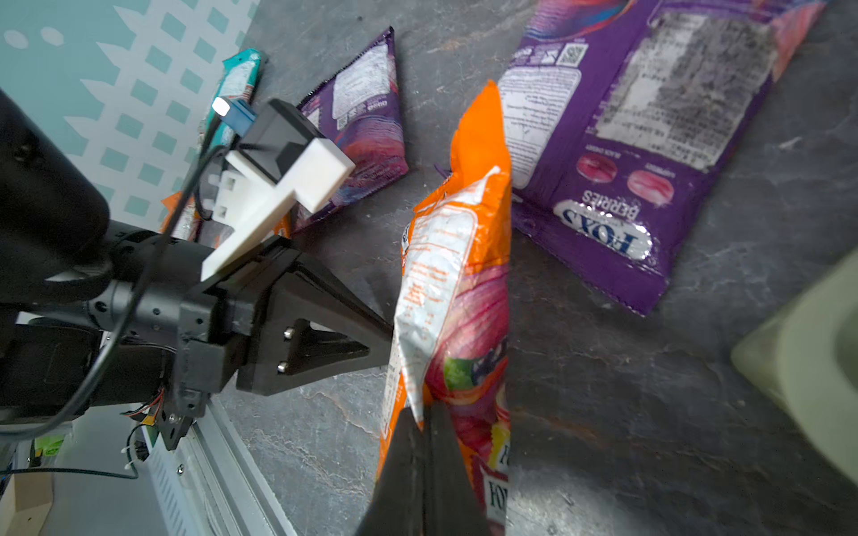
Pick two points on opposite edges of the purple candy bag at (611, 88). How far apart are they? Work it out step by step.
Physical size: about 12.3 cm
Opposite edges: (522, 39), (729, 155)
Apparent size = sqrt((729 - 522)^2 + (155 - 39)^2) = 237 px
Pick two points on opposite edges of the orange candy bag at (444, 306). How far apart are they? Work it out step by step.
Physical size: about 3.7 cm
Opposite edges: (396, 305), (508, 308)
Apparent size = sqrt((508 - 396)^2 + (308 - 305)^2) = 112 px
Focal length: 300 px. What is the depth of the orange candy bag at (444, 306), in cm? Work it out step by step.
Distance = focal length * physical size / apparent size = 300 * 3.7 / 112 = 9.9 cm
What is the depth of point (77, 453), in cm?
47.6
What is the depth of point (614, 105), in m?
0.14
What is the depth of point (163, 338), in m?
0.16
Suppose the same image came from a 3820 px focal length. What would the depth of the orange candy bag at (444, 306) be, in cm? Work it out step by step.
Distance = focal length * physical size / apparent size = 3820 * 3.7 / 112 = 126.2 cm
